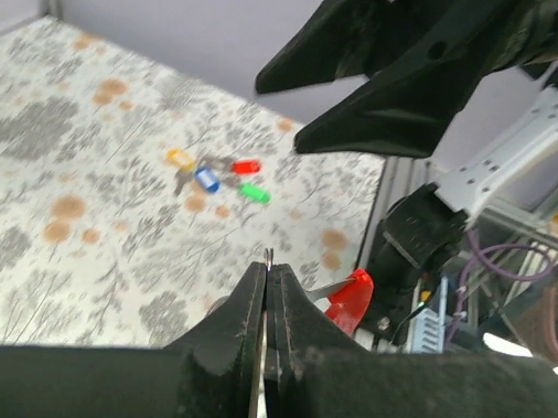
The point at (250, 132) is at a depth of 741 mm.
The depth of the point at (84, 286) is 472 mm.
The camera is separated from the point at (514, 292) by 647 mm.
